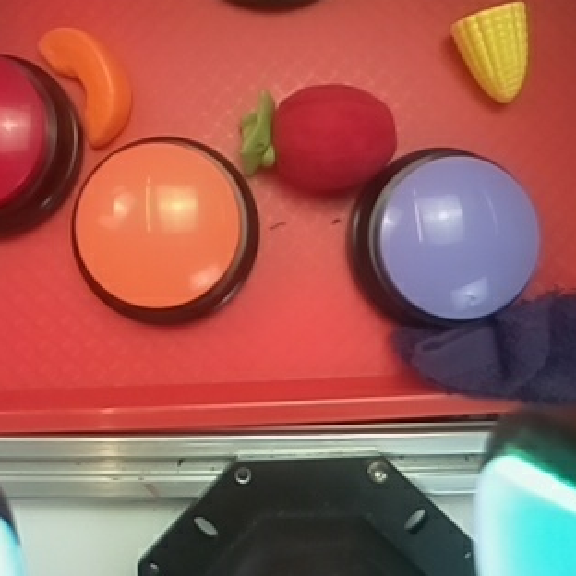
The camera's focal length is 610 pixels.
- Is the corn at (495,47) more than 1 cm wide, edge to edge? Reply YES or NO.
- YES.
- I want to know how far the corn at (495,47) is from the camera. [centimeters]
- About 27.7 cm.
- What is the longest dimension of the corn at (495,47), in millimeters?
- I'd put the corn at (495,47) at 42 mm.
